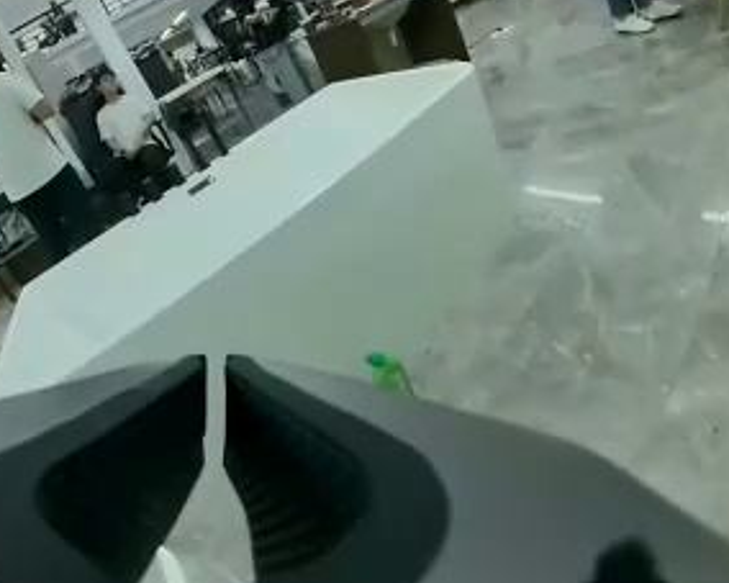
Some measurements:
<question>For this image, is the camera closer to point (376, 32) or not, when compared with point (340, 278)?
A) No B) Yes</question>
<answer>A</answer>
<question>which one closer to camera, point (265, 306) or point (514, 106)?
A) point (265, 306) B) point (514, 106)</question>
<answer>A</answer>
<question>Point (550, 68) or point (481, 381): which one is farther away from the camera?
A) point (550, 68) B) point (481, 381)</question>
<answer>A</answer>
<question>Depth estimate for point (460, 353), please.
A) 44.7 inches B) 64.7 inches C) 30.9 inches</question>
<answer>A</answer>
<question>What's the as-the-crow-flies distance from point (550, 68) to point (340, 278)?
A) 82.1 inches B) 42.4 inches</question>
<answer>A</answer>
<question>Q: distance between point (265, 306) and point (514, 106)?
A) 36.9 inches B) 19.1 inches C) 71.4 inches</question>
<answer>C</answer>
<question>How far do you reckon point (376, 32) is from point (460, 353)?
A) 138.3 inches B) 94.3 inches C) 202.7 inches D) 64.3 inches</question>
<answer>D</answer>
